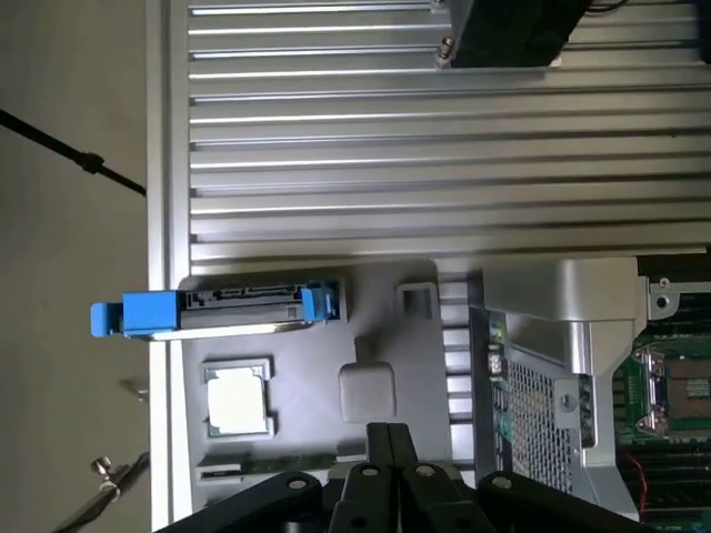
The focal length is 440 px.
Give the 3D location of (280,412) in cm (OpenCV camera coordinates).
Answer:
(-6.1, 11.6, 35.9)

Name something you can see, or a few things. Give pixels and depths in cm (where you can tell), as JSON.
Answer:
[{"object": "ribbed tabletop", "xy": [446, 134], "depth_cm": 37.6}, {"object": "disk", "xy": [239, 308], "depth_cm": 21.6}, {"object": "grey tray", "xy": [388, 291]}, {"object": "CPU chip", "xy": [239, 401], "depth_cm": 34.6}]

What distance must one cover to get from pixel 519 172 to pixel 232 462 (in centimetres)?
33.5

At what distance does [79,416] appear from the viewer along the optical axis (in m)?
1.196

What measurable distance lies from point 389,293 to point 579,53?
0.883 ft

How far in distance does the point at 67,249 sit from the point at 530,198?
4.223ft

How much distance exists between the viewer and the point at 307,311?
0.207m

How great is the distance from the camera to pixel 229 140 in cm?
37.6

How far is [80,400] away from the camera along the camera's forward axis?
1.199 m

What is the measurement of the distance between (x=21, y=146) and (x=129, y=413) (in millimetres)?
829

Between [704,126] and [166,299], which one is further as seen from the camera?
[704,126]

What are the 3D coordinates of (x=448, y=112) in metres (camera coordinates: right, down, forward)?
(0.081, -0.137, 0.376)

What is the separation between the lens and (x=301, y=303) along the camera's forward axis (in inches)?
8.52

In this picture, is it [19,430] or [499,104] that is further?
[19,430]

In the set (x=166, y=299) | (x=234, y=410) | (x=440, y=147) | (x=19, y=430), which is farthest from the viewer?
(x=19, y=430)

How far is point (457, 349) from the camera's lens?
36.9 cm

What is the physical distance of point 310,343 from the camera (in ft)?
1.189

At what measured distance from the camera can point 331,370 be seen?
36.2 centimetres
